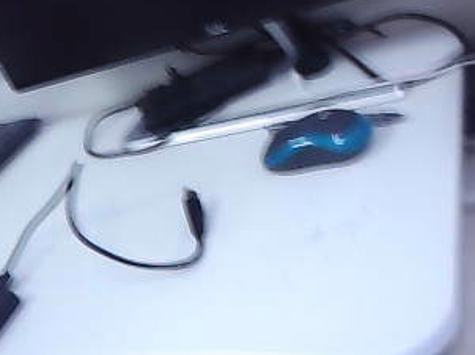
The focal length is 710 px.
Want the mouse farther from the image centre? Push it from which side, left or right?

left

Which border of the image, left or right, is nearer to the mouse?

right

